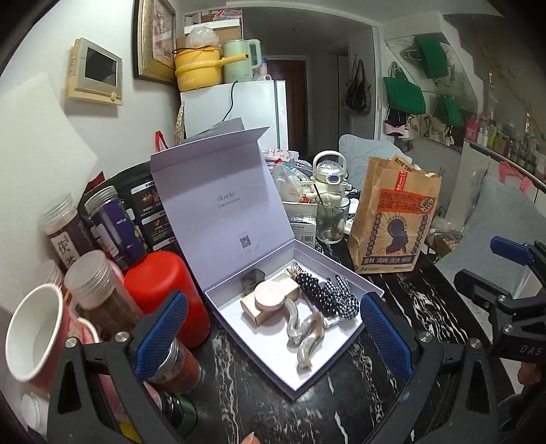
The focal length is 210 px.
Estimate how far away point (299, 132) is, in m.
3.585
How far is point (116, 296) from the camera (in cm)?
16.0
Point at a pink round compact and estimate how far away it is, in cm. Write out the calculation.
Position in the image: (270, 296)
Edge pixels: (254, 296), (285, 296)
Span in the image = 285 − 254 = 31 px
Real span ≈ 4.8 cm
Distance from the camera = focal length × real span / span in the image = 210 × 4.8 / 31 = 32.5 cm
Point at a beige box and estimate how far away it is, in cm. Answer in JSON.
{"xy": [290, 287], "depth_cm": 35.9}
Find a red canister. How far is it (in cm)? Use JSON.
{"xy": [162, 272], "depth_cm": 24.6}
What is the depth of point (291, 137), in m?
3.630
